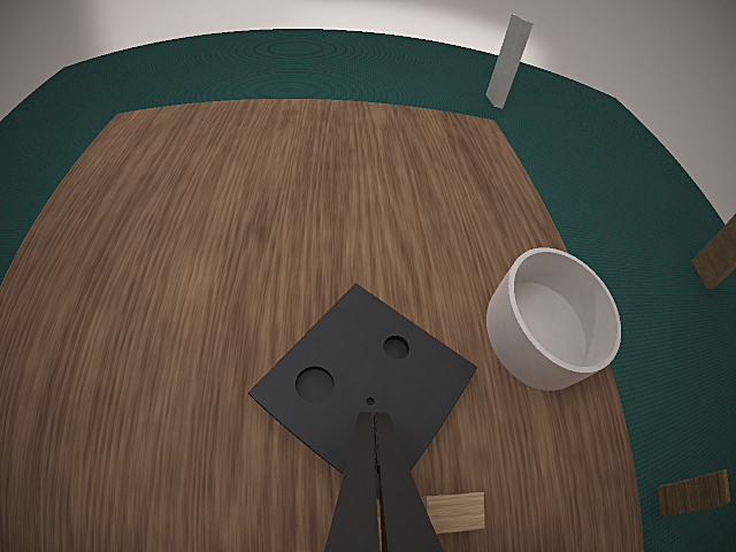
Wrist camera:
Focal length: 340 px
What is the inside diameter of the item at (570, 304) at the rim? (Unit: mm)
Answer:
~98 mm
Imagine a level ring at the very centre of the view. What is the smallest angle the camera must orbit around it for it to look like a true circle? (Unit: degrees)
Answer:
~36°
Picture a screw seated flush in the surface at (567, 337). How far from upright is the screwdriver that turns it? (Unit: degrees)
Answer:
~0°
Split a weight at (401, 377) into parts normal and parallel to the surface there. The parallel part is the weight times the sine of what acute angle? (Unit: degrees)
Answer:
~0°
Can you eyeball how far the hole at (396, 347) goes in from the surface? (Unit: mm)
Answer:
~7 mm
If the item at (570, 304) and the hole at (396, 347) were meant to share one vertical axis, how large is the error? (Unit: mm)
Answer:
~127 mm
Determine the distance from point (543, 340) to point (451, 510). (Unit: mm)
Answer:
~151 mm
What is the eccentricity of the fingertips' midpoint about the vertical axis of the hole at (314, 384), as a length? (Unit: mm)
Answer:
~41 mm
